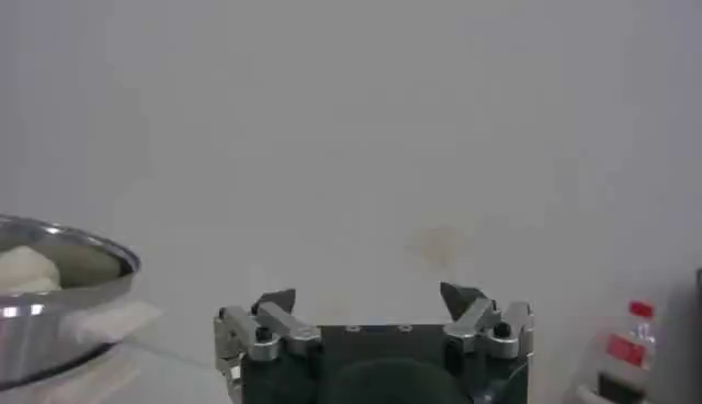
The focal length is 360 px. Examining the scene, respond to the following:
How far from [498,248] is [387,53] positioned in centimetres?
39.0

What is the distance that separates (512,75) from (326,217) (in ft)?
1.328

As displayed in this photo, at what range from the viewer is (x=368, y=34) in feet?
2.041

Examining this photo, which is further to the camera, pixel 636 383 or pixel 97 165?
pixel 97 165

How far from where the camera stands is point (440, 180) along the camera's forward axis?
0.622 m

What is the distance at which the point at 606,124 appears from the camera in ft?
1.986

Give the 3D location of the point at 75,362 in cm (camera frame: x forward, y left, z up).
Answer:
(30.9, 24.4, -13.6)

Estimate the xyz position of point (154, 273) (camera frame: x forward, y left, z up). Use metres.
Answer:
(0.654, 0.367, -0.122)

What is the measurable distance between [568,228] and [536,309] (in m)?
0.149

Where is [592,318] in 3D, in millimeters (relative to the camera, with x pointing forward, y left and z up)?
(615, -416, -194)

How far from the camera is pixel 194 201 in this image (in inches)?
25.83

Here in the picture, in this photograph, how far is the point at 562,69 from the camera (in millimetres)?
604

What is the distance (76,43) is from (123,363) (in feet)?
2.020

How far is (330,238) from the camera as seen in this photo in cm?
63.6

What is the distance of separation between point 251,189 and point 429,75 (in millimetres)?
372

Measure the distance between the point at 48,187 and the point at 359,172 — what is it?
0.576 metres

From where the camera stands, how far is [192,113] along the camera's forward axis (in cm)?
64.9

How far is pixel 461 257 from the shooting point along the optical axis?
2.045 feet

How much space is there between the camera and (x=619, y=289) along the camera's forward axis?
61.2 cm
